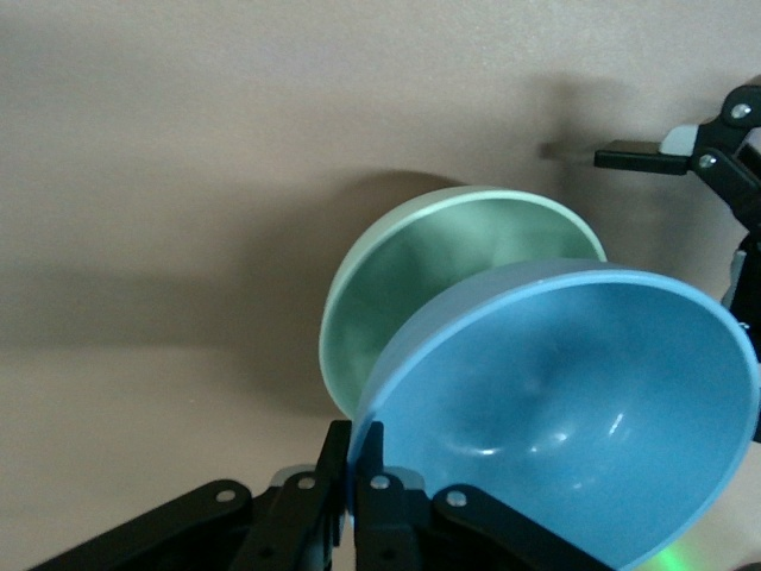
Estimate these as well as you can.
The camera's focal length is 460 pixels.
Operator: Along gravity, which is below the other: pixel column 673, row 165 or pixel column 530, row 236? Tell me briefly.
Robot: It's pixel column 530, row 236.
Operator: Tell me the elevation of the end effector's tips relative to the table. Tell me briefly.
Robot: I'd estimate 9.7 cm.
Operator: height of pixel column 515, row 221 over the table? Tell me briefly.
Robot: It's 3.0 cm up.
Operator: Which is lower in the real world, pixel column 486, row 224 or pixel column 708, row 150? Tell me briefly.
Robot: It's pixel column 486, row 224.
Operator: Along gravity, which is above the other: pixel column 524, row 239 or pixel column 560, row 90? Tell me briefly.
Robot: It's pixel column 524, row 239.
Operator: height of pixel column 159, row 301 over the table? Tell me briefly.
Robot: It's 0.0 cm up.
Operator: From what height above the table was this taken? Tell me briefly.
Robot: It's 20.9 cm up.
